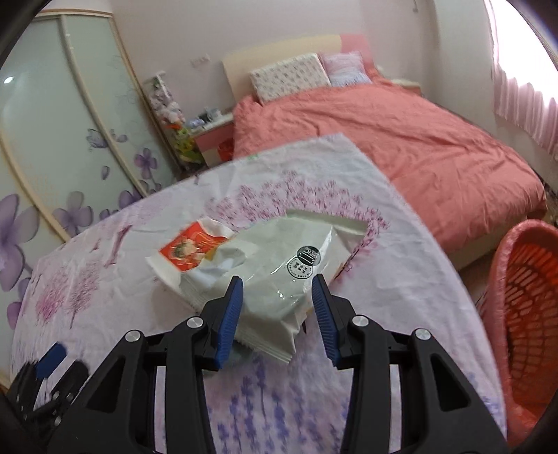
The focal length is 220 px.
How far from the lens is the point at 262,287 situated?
126mm

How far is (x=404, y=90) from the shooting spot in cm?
127.5

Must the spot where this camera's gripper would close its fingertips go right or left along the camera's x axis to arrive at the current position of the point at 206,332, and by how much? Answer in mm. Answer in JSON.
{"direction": "left", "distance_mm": 29}

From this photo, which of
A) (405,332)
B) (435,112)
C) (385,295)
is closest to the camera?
(405,332)

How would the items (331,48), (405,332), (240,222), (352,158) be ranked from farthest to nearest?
(331,48)
(352,158)
(240,222)
(405,332)

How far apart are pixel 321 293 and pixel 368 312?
0.229 feet

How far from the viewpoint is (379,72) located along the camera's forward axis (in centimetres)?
166.3

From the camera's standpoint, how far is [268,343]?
114 millimetres

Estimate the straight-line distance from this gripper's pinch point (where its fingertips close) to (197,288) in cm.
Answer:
5.8

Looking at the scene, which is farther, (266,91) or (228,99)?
(228,99)

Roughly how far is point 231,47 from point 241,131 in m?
1.100

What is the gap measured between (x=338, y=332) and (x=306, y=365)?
0.079m

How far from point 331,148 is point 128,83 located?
2.212 metres

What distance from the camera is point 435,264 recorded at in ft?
0.475

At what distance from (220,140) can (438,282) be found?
1938mm

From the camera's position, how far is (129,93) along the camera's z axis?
4.454ft

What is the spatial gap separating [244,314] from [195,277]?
4.9cm

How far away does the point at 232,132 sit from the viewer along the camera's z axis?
1728mm

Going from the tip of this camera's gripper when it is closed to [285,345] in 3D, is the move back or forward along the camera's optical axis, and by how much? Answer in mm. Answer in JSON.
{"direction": "back", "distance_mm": 19}

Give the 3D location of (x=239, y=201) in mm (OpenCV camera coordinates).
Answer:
(-51, -34, 279)

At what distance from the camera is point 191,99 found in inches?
69.09

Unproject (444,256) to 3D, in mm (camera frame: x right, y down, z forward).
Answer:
(147, 26, 147)

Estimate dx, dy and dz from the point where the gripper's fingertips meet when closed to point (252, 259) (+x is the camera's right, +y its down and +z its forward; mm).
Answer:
(-18, -15, 15)

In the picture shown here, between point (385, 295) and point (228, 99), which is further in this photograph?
point (228, 99)

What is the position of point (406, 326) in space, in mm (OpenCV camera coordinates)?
(92, 70, 123)

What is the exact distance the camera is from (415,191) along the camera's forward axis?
0.535 m
